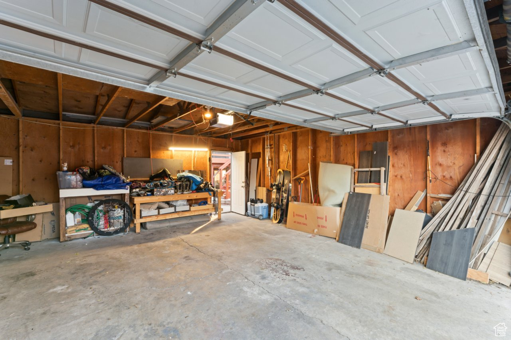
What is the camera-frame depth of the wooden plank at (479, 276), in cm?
287.1
